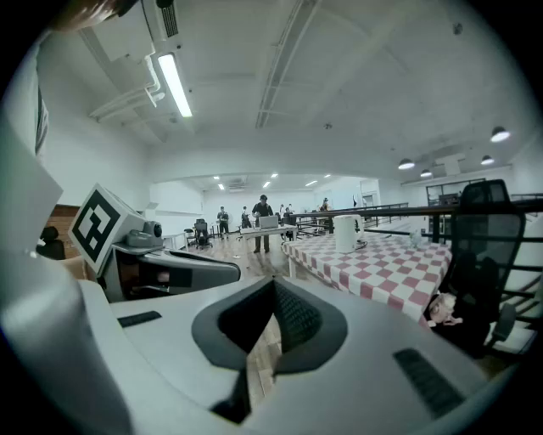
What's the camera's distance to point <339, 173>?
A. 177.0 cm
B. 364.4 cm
B.

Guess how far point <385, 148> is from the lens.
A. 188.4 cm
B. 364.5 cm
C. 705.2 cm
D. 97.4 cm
B.

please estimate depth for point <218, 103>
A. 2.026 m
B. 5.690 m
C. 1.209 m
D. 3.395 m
A.

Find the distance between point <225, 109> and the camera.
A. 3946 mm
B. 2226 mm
B.

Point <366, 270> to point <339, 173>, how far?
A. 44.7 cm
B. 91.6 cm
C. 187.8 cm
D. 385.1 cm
D.

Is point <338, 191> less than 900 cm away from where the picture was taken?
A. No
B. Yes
B.

